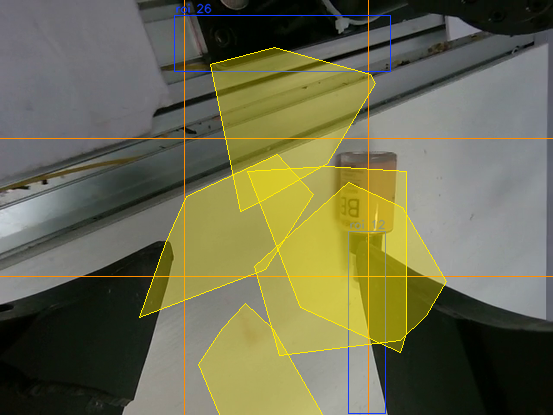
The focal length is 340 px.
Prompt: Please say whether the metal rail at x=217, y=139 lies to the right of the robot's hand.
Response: No

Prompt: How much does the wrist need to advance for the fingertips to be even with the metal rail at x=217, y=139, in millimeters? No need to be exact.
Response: 74

